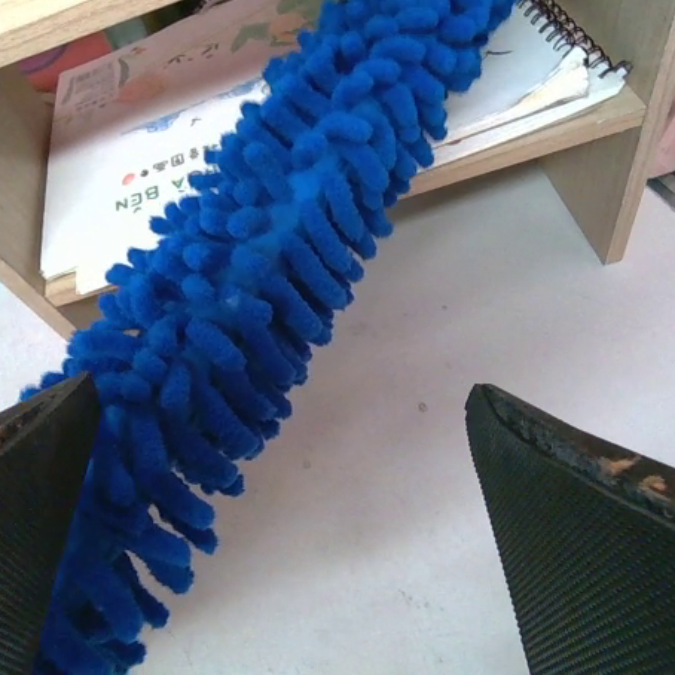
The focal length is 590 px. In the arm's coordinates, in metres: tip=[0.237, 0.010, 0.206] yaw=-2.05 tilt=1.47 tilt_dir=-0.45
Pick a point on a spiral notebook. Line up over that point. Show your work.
Spiral notebook: at (122, 161)
Spot straight below the gripper: (385, 561)
Offset right in the image: about -0.113 m
Offset up in the image: about 0.187 m
Image right, in the arm's axes = (cos(yaw), sin(yaw)) = (cos(-2.05), sin(-2.05)) = (-0.461, -0.887)
Image up, in the arm's axes = (-sin(yaw), cos(yaw)) = (0.887, -0.461)
Move = offset right * image right + offset up * image up = -0.113 * (-0.461, -0.887) + 0.187 * (0.887, -0.461) = (0.218, 0.014) m
Goal = tip + move = (0.237, 0.010) + (0.218, 0.014) = (0.455, 0.024) m
Length of the move = sqrt(0.218^2 + 0.014^2) = 0.218 m
Lined up before the move (within 0.02 m)? 0.218 >= 0.02, so no
